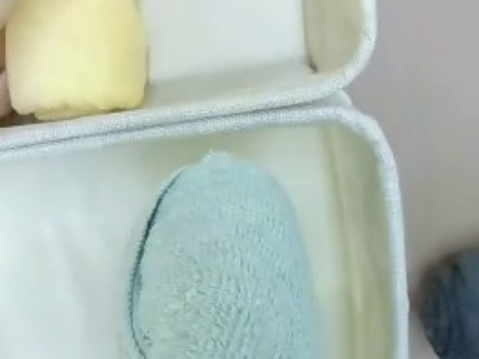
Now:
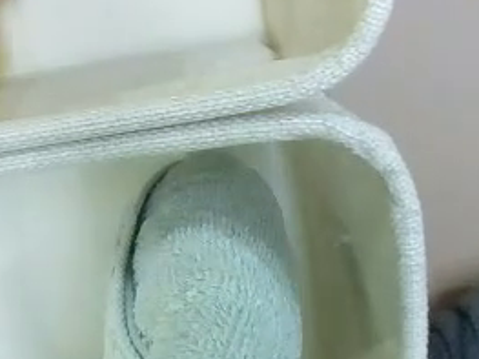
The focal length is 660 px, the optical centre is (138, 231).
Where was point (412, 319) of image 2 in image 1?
[394, 237]
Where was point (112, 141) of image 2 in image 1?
[208, 121]
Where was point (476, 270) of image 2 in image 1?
[470, 238]
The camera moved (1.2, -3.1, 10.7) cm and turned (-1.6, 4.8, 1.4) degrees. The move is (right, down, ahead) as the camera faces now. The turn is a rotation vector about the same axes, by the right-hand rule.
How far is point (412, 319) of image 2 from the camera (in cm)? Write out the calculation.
Match in image 1: (394, 237)
Lens distortion: too large to triangulate
Depth ≈ 16.7 cm
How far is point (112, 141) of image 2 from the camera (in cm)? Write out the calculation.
Match in image 1: (208, 121)
Lens distortion: small
With the camera's turn undone = (208, 121) rotated by (1.6, -4.8, -1.4) degrees = (150, 102)
Disparity in y = 102 - 141 = -39 px
Pixels from centre = 102 - 231 = -129 px
Depth = (focal length · move down - pixels from centre · move ahead) / disparity = (660 · (-3.1) - (-129) · 10.7) / (-39) = (-2046 - (-1380.3)) / (-39) = -665.7 / (-39) = 17.1 cm
